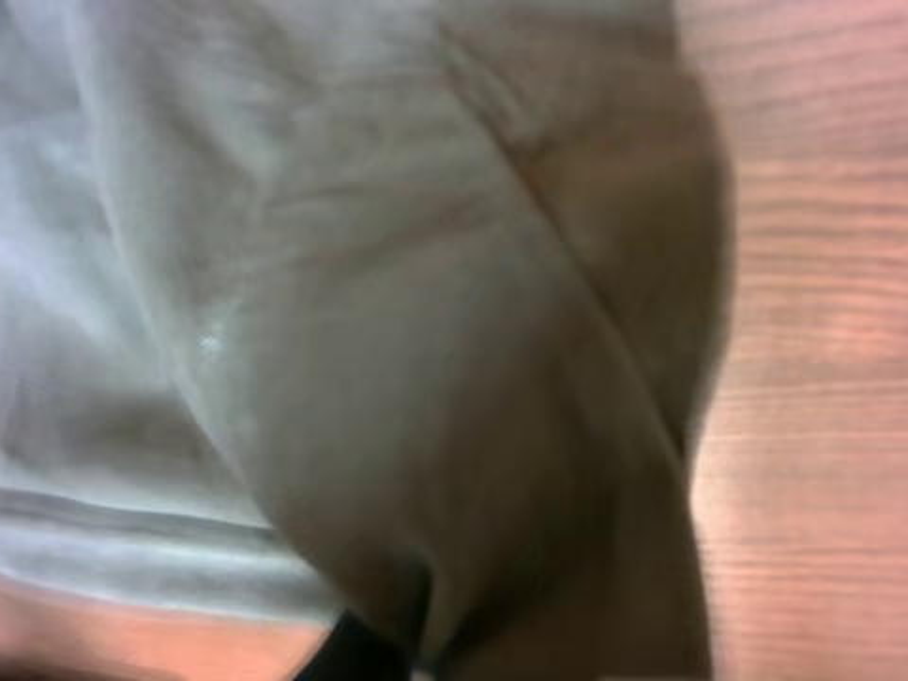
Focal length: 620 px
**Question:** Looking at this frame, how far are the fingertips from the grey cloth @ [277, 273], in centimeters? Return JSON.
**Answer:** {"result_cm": 17.5}

